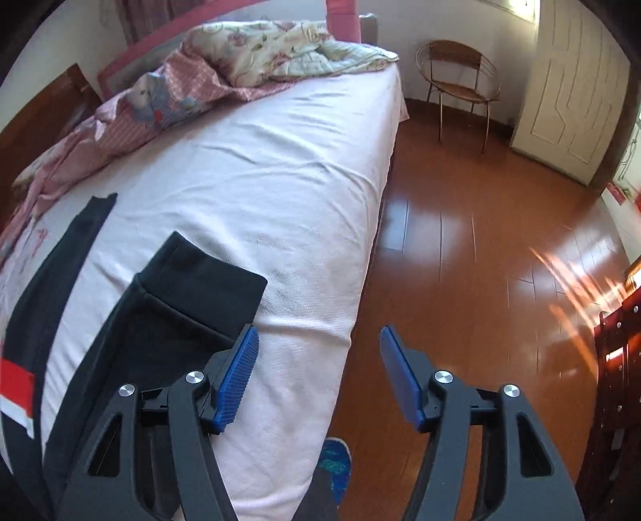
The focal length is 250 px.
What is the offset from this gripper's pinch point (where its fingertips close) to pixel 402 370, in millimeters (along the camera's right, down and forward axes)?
(30, 2, -45)

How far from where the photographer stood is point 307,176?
0.240 metres

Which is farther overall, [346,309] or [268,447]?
[346,309]

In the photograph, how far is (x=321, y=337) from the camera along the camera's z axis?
0.179 meters

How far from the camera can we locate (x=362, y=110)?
328mm

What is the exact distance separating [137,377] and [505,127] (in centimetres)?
203.0

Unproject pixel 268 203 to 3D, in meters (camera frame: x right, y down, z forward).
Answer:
(-0.050, -0.061, 0.223)

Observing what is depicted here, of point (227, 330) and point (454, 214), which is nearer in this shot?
point (227, 330)

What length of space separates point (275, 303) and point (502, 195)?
1198mm

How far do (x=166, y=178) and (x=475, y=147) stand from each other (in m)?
1.492

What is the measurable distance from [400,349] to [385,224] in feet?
2.723

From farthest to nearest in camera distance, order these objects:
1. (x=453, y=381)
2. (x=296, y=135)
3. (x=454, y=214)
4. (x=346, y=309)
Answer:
(x=454, y=214) → (x=296, y=135) → (x=346, y=309) → (x=453, y=381)

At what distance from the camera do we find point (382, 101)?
0.367 metres

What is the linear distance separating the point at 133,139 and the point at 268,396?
0.559 m

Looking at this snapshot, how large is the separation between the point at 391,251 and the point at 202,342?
0.749 meters

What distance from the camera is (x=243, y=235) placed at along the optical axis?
0.674 ft

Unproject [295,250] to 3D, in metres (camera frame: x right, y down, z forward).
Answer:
(-0.020, -0.015, 0.200)

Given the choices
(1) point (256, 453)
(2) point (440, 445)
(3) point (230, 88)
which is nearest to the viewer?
(2) point (440, 445)

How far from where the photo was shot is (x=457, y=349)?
62.4 centimetres

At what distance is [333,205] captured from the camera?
22.7 centimetres

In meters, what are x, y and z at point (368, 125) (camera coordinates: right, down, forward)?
(0.069, -0.205, 0.308)

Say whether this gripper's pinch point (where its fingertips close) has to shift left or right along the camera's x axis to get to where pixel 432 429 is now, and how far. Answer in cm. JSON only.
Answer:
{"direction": "right", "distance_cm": 3.3}

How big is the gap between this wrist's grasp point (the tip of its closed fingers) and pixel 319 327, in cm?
5.1

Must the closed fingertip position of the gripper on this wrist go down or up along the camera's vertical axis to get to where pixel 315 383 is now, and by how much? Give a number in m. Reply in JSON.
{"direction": "down", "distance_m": 0.049}

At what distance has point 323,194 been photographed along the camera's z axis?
23.0 cm

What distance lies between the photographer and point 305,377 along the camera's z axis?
166 mm
